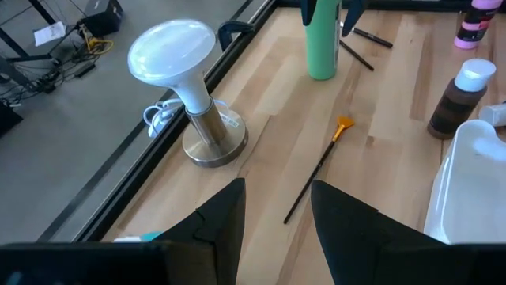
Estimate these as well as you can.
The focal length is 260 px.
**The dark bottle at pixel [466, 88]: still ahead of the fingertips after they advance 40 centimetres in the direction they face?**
no

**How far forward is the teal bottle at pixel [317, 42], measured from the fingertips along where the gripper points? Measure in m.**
Still 0.307 metres.

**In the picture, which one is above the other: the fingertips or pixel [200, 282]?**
The fingertips appear above pixel [200, 282] in the picture.

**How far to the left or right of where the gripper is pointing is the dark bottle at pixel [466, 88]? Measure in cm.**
20.7 centimetres right, roughly.

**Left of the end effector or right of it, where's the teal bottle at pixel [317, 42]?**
The teal bottle at pixel [317, 42]? right.

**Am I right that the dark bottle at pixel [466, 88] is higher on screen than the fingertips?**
Yes.

